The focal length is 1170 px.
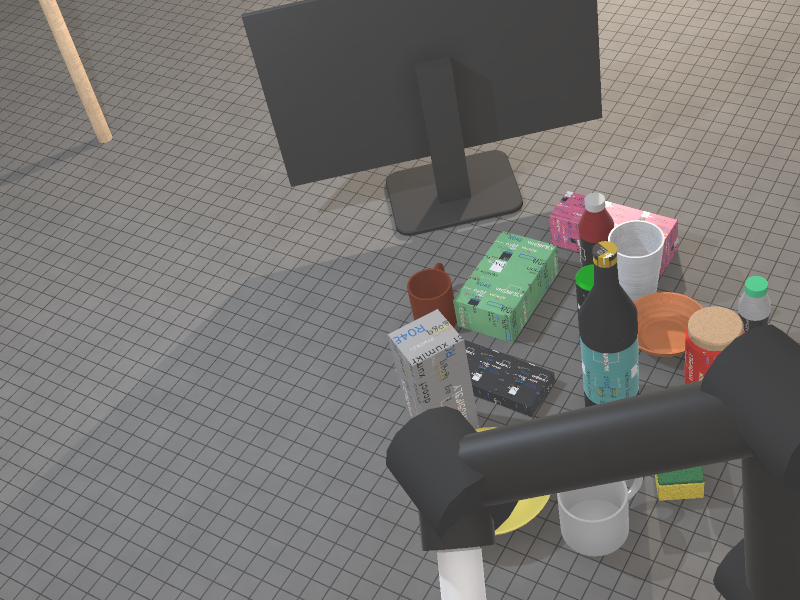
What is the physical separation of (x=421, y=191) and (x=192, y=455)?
627 mm

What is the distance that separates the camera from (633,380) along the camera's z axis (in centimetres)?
158.0

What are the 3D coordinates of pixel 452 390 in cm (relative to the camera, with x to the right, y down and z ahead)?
(7.0, 12.0, 155.1)

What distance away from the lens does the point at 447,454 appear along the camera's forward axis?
1.126 meters

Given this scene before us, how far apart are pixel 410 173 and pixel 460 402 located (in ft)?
2.028

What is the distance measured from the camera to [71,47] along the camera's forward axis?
215.6 cm

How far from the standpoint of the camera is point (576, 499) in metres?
1.537

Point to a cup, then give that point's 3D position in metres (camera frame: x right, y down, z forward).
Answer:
[641, 268], at (0.353, -0.046, 1.710)

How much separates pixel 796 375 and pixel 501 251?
35.76 inches

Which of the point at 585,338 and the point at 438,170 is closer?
the point at 585,338

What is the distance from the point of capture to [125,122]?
2344mm

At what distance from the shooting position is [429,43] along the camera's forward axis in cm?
181.0

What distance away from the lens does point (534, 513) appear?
1.511m

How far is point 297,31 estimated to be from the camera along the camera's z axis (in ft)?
5.777

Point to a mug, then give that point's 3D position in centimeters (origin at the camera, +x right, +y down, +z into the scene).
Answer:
(596,508), at (25.8, 27.3, 153.4)

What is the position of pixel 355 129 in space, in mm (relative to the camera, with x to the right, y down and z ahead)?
(-72, -277, 1900)

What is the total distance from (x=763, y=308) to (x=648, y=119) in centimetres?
58.7

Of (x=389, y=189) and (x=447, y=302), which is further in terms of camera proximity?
(x=389, y=189)

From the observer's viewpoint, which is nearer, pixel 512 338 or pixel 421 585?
pixel 421 585
